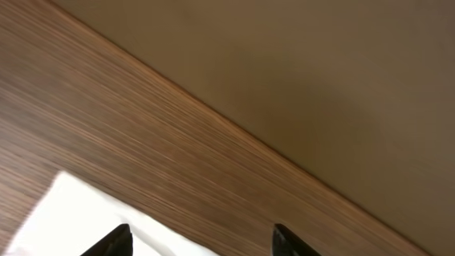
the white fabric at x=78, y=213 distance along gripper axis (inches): 3.6
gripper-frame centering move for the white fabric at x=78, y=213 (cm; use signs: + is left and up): [10.0, -6.8]
